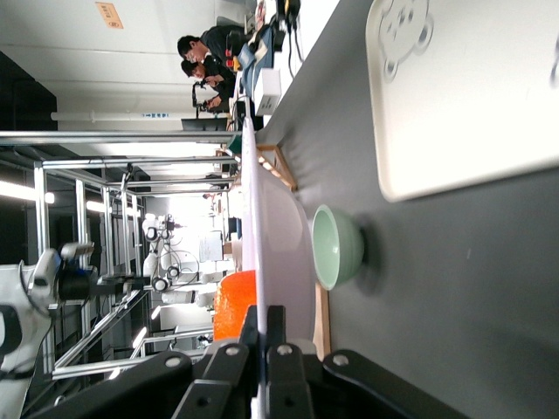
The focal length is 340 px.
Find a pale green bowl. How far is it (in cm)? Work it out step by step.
Pixel: (344, 255)
Endpoints: (338, 209), (338, 285)
Apparent span = 285 - 209 = 76 px
Physical span ≈ 11.7 cm
Depth = focal length * physical span / apparent span = 340 * 11.7 / 76 = 52.3 cm
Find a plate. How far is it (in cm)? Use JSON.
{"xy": [465, 80], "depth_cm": 30.6}
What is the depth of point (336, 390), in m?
0.106
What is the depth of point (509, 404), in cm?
27.7
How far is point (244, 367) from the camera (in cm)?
11.0
